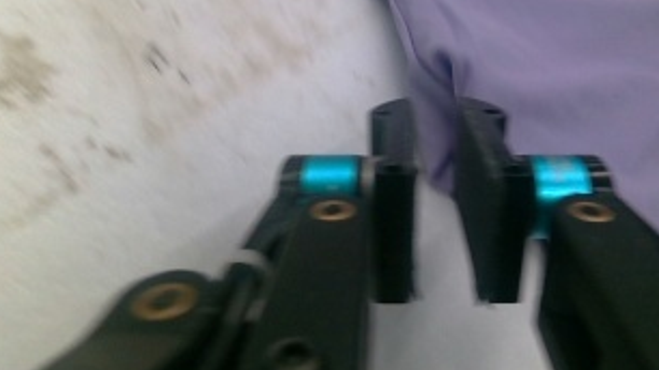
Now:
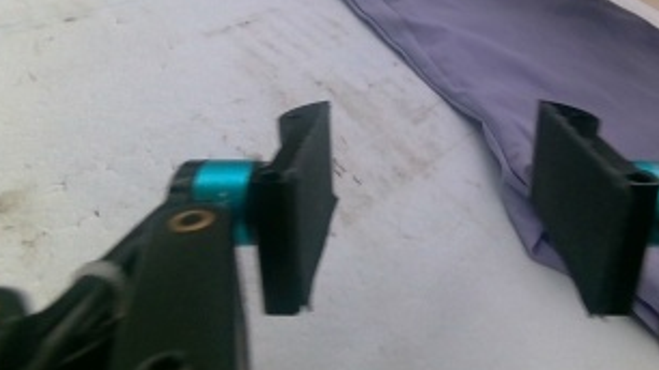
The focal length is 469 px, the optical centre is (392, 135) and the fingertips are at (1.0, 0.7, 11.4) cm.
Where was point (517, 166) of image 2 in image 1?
[426, 52]
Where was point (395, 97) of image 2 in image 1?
out of view
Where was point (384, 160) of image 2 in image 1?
[234, 46]
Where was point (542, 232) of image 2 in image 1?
[448, 154]
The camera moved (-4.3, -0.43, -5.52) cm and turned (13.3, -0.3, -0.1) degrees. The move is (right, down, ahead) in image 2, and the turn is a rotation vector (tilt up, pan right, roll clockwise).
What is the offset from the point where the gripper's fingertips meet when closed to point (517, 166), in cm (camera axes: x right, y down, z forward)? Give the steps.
In image 1: (426, 52)
Lens distortion: small
Corrected for the turn = (426, 52) rotated by (-13.3, 0.3, 0.1) degrees = (428, 162)
Parallax in x = 428 - 517 = -89 px
Pixels from centre = 428 - 392 = 36 px
Depth = (focal length * move right - pixels from centre * move ahead) / parallax = (469 * (-4.3) - 36 * (-5.52)) / (-89) = (-2016.7 - (-198.72)) / (-89) = -1817.98 / (-89) = 20.4 cm
Right of the camera = (x - centre x) * depth / focal length = (517 - 392) * 20.4 / 469 = 5.4 cm
Down from the camera = (y - centre y) * depth / focal length = (166 - 135) * 20.4 / 469 = 1.3 cm
From the fingertips = (right, down, depth) - fingertips = (5.4, 1.3, 20.4) - (1.0, 0.7, 11.4) = (4.4, 0.6, 9.0) cm
Between the fingers? no
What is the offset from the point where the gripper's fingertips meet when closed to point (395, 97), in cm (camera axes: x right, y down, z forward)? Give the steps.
In image 1: out of view, so can't triangulate
Depth by eye: about 22.9 cm
Right of the camera = (x - centre x) * depth / focal length = (395 - 392) * 22.9 / 469 = 0.1 cm
Down from the camera = (y - centre y) * depth / focal length = (97 - 135) * 22.9 / 469 = -1.9 cm
From the fingertips = (right, down, depth) - fingertips = (0.1, -1.9, 22.9) - (1.0, 0.7, 11.4) = (-0.9, -2.6, 11.5) cm
Between the fingers? no
